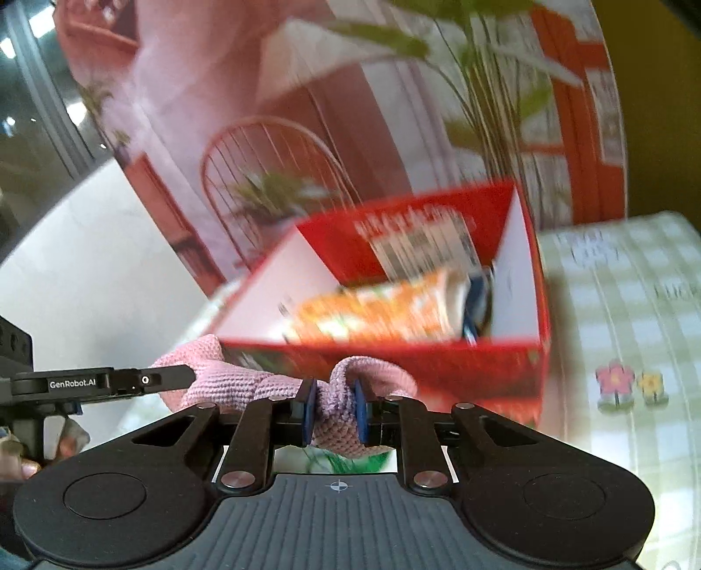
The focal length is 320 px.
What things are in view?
There are two black grippers, a pink cloth, an open red box with packets in it, a checked tablecloth and a backdrop showing a chair and plants.
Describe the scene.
A black gripper holds a pink knitted cloth in front of an open red box with packets inside. The box sits on a green-and-white checked cloth decorated with flowers. Behind it is a backdrop picturing a chair and plants, and another black gripper is at the left.
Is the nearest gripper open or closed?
It is mostly closed, with its fingers pinching something between them.
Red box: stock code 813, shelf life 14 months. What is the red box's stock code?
It's 813.
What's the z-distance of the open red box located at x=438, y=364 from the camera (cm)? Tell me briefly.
19.4 centimetres or so.
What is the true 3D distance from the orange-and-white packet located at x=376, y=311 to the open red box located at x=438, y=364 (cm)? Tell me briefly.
Best guess: 13.7 centimetres.
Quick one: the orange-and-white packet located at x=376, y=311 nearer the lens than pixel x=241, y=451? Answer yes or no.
No
